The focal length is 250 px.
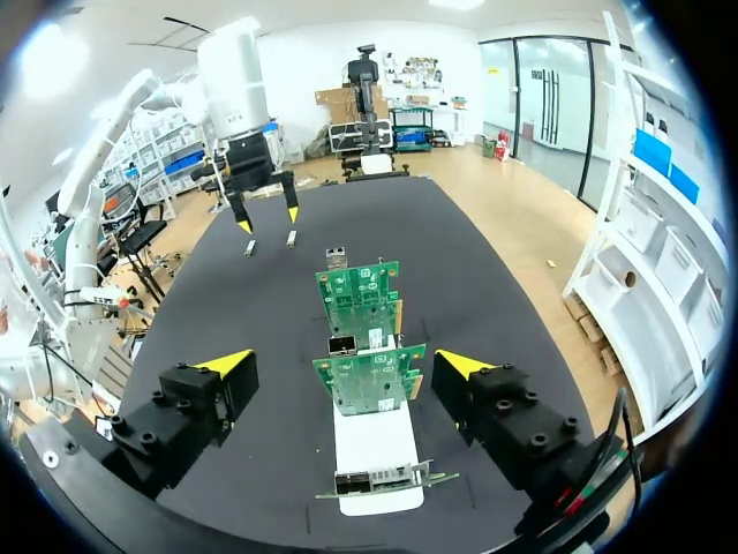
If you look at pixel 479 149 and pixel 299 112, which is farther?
pixel 479 149

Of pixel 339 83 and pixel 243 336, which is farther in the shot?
pixel 339 83

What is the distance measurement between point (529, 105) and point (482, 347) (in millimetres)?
4400

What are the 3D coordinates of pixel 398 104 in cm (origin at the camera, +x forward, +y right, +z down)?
(331.1, 73.2, -272.1)

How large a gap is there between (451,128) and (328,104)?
2341mm

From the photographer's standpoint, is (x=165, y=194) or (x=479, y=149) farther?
(x=479, y=149)

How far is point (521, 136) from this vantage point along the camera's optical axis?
2.971 m

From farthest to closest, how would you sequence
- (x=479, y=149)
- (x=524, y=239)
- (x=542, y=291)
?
(x=479, y=149) > (x=524, y=239) > (x=542, y=291)

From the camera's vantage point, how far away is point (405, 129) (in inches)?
129.57

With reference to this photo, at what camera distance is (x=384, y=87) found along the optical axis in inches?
122.07

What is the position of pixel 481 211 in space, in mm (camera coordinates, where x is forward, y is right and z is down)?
(1899, 1122, -507)

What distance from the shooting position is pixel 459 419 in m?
0.075

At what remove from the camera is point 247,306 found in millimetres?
371

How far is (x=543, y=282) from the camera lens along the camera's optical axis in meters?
1.212

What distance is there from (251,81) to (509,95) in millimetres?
4543

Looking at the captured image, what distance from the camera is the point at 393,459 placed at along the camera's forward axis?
0.590 feet

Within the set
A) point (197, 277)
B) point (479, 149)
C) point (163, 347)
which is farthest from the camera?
point (479, 149)

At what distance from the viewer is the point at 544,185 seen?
2303 mm

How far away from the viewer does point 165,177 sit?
3.098 metres

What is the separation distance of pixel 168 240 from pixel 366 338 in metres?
3.092

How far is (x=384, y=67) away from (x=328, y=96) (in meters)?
1.319

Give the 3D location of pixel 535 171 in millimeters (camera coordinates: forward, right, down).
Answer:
(2676, 2716, -1465)

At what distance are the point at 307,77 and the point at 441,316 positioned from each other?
371.7 centimetres
